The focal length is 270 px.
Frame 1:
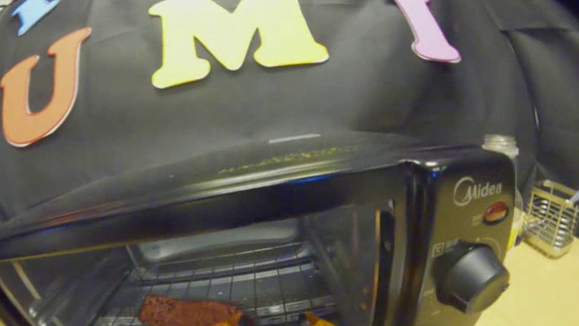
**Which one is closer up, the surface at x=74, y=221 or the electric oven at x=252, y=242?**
the surface at x=74, y=221

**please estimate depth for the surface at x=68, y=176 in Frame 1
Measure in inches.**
15.2 in

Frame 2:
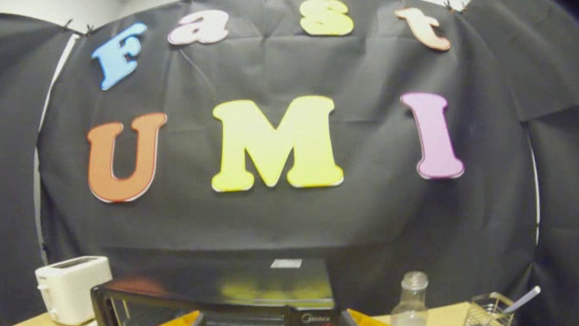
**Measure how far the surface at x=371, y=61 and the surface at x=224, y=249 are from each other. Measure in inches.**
31.5 in

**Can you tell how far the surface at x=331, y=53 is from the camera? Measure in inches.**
31.2 in

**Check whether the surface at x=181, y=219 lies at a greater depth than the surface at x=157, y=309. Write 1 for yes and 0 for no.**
1

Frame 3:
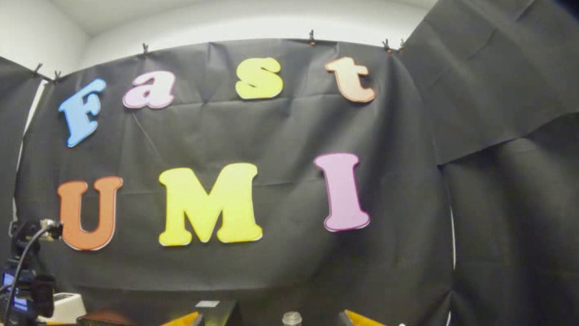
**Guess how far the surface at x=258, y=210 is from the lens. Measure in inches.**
33.2 in

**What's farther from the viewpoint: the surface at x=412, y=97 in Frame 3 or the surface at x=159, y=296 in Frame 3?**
the surface at x=412, y=97 in Frame 3

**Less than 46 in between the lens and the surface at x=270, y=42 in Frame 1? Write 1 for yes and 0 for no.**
1

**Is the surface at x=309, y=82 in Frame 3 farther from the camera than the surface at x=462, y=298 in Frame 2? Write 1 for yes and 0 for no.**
1

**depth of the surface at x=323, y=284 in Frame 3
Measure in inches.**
29.8 in

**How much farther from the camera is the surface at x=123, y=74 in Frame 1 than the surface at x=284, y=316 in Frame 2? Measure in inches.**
8.1 in

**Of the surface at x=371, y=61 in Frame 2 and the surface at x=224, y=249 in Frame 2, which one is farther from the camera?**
the surface at x=371, y=61 in Frame 2

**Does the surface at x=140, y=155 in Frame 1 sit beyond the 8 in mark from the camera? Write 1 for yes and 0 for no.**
1

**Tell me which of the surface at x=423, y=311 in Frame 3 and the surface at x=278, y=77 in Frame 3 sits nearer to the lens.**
the surface at x=423, y=311 in Frame 3

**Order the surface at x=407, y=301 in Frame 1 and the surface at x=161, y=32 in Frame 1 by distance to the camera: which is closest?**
the surface at x=407, y=301 in Frame 1

